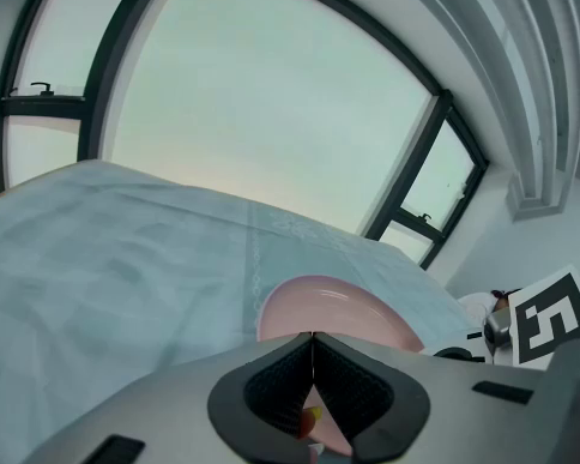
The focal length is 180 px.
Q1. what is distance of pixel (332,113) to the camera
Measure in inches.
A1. 32.2 inches

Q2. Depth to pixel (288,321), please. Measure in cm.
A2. 21.0 centimeters

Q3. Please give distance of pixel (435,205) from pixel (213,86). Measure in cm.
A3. 169.0 centimeters

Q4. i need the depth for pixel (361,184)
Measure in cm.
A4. 103.6 centimeters

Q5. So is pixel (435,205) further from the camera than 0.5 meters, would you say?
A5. Yes

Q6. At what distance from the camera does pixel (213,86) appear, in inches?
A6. 26.2 inches

